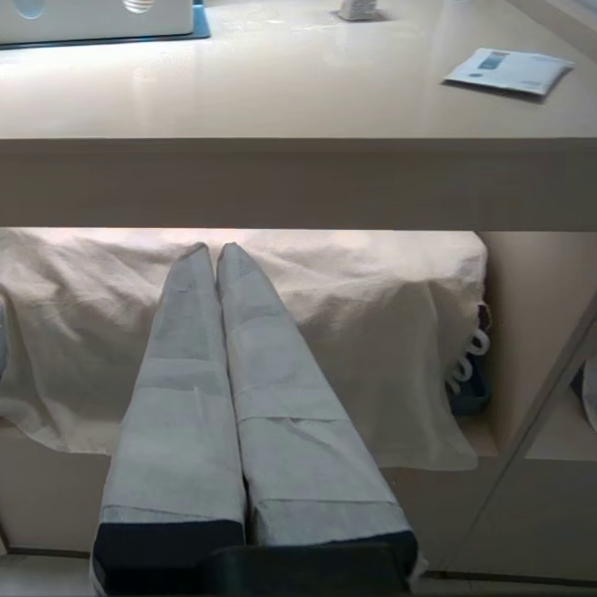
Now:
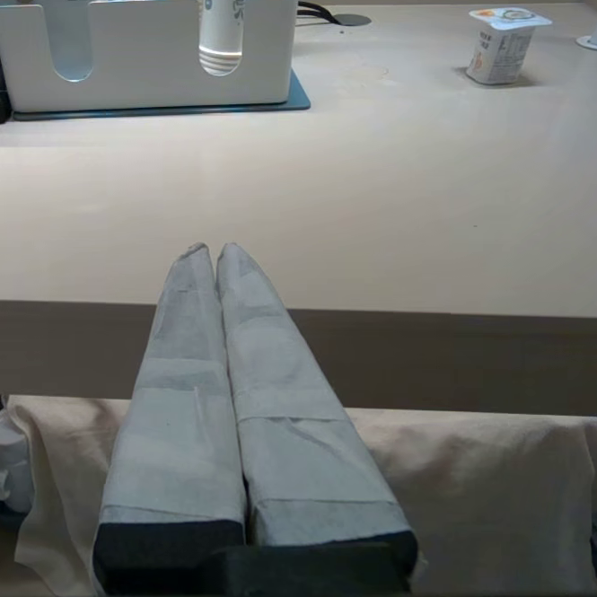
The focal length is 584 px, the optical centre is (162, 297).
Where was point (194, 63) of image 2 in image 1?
[120, 5]
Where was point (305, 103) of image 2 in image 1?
[206, 33]
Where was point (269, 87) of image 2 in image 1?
[179, 22]
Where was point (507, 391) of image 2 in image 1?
[312, 204]
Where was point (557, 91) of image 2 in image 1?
[400, 24]
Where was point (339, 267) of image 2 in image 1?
[195, 119]
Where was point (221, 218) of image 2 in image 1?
[123, 98]
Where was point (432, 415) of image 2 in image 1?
[317, 282]
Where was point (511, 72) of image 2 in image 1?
[367, 10]
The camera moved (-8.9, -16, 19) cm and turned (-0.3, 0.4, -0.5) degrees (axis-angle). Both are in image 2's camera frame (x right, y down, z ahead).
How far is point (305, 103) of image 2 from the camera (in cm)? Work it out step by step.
Match in image 1: (206, 33)
Lens distortion: small
With the camera's turn undone = (206, 33) rotated by (0.3, -0.4, 0.5) degrees = (204, 30)
Shift in x = 204 - 305 = -101 px
Pixels from centre = 204 - 162 = 42 px
Depth = (focal length * move right - pixels from centre * move ahead) / shift = (584 * (-8.9) - 42 * 19) / (-101) = (-5197.6 - 798) / (-101) = -5995.6 / (-101) = 59.4 cm
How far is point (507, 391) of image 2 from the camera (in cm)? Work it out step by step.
Match in image 1: (312, 204)
Lens distortion: small
With the camera's turn undone = (312, 204) rotated by (0.3, -0.4, 0.5) degrees = (309, 202)
Shift in x = 309 - 507 = -198 px
Pixels from centre = 309 - 162 = 147 px
Depth = (focal length * move right - pixels from centre * move ahead) / shift = (584 * (-8.9) - 147 * 19) / (-198) = (-5197.6 - 2793) / (-198) = -7990.6 / (-198) = 40.4 cm
